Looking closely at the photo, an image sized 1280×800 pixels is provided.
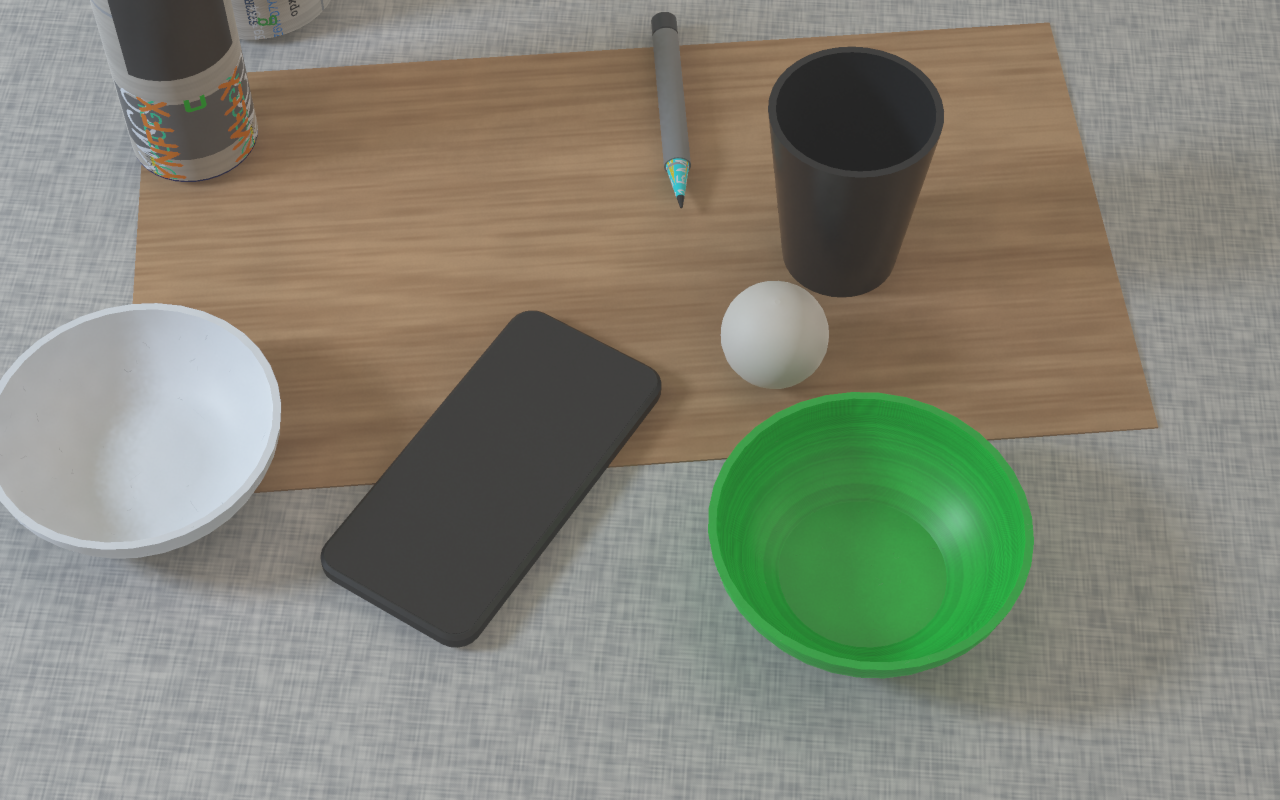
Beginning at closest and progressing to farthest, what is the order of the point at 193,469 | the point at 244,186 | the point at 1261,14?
the point at 193,469
the point at 244,186
the point at 1261,14

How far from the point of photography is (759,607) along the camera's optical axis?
2.527 feet

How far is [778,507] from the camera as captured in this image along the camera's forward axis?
80.0 centimetres

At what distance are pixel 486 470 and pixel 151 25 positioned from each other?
213 mm

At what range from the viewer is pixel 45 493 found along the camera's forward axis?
80.3 centimetres

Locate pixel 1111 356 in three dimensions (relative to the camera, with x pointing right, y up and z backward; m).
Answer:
(0.186, 0.017, -0.850)

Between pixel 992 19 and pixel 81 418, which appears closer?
pixel 81 418

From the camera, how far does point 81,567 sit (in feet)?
2.614

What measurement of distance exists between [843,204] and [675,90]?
0.452ft

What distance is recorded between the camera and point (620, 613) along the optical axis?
2.577 ft

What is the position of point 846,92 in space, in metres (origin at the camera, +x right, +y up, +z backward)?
(0.081, 0.121, -0.843)

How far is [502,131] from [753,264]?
0.128m

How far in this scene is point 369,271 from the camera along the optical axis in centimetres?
87.5

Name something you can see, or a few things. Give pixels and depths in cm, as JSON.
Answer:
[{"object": "cup", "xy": [849, 132], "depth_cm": 85.8}, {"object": "bowl", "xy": [870, 534], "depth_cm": 80.0}]

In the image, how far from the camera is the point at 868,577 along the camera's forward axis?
2.590 ft

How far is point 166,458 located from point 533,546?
0.482ft

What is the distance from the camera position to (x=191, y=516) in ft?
2.632

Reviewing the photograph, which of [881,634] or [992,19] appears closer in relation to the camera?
[881,634]
